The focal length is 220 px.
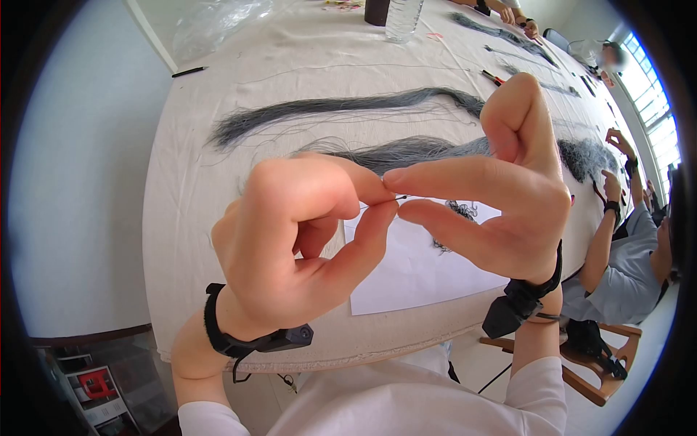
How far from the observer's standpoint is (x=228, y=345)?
0.135 m

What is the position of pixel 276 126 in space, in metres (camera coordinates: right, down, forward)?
(-0.113, -0.144, 0.315)

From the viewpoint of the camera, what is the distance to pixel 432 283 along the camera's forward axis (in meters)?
0.267

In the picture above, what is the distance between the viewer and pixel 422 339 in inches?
9.94

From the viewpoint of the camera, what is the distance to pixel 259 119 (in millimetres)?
309

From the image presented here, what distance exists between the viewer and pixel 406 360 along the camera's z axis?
1.132 ft

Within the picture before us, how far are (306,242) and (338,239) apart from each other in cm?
16.4

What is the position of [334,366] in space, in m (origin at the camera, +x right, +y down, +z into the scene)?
(-0.018, 0.192, 0.243)

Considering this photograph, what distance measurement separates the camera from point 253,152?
0.302m

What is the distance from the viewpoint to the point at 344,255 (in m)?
0.110

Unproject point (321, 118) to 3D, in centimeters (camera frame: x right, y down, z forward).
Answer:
(-4.2, -15.7, 32.2)

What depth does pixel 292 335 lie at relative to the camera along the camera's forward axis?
17.2 cm

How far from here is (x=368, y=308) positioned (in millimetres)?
260
